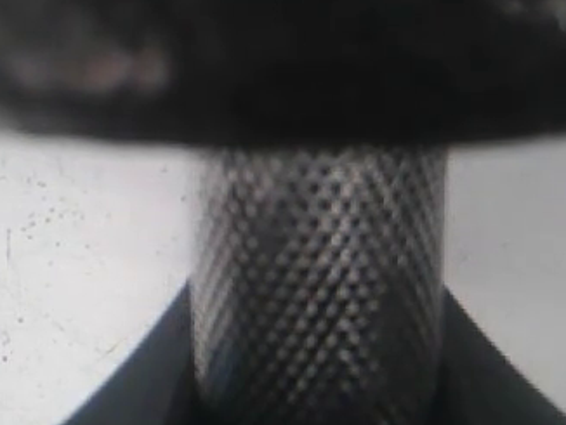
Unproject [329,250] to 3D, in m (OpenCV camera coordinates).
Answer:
(0.005, 0.004, 0.085)

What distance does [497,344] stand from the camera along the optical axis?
157 mm

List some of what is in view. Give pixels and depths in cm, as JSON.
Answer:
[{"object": "knurled dumbbell bar", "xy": [320, 299], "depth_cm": 8.5}]

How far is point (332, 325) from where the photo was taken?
8.6cm

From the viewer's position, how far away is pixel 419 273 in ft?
0.29

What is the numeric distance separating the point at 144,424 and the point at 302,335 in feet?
0.06

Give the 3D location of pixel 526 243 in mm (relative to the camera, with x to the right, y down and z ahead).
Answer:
(43, 5, 153)

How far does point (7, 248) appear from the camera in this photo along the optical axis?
15.8 centimetres

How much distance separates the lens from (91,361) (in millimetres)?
161

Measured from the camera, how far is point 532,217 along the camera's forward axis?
152 millimetres

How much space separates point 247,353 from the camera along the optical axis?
8.7cm

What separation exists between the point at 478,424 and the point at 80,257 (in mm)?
94

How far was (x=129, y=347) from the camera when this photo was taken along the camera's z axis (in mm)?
160
